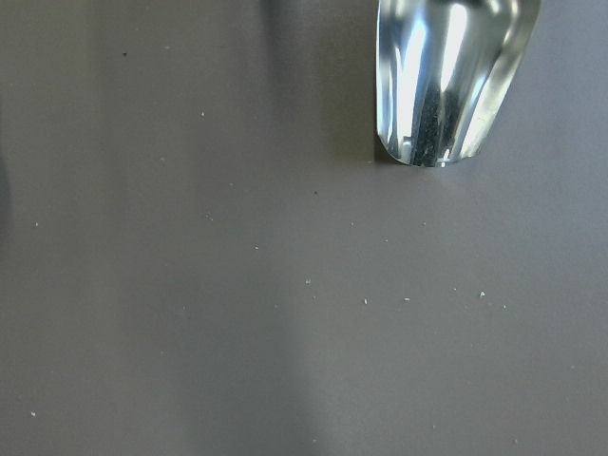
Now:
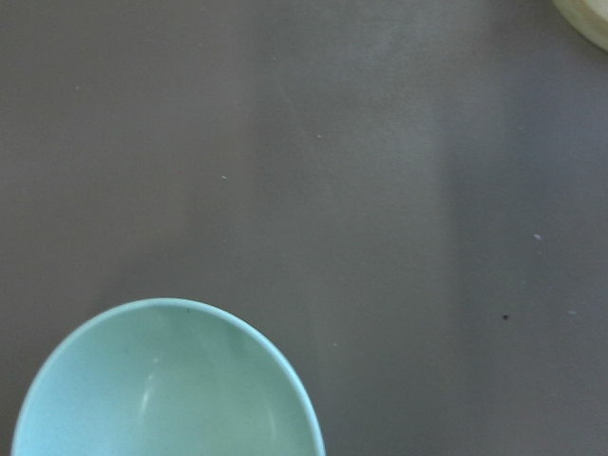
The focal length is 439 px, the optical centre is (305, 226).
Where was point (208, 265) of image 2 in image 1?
out of view
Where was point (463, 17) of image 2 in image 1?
out of view
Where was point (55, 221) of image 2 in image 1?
out of view
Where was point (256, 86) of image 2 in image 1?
out of view
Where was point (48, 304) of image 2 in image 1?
out of view
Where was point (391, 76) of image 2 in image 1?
out of view
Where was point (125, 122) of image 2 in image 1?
out of view
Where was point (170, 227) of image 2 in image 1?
out of view
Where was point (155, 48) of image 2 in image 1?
out of view
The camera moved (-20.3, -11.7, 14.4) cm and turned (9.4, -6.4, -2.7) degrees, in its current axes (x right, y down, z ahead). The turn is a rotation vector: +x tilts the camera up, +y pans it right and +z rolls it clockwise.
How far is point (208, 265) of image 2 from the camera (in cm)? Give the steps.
Same point in image 1: out of view, so can't triangulate
Depth by eye ≈ 22.6 cm
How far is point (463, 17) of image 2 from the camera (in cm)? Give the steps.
Same point in image 1: out of view, so can't triangulate
Depth by eye ≈ 23.0 cm
